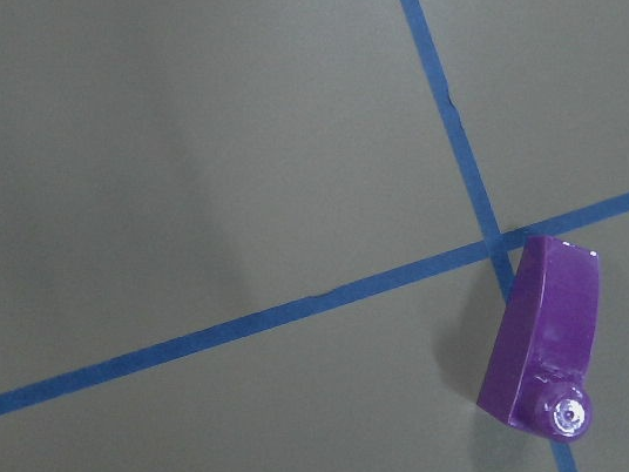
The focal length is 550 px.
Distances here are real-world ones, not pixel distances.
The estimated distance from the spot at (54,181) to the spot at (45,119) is 3.2cm.
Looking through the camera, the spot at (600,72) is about 29.8cm away.
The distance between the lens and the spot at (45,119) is 28.3cm.
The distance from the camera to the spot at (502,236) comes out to 29.1cm.
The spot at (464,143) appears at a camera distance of 29.2cm.
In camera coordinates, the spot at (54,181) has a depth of 28.1cm.
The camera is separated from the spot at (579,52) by 29.8cm.
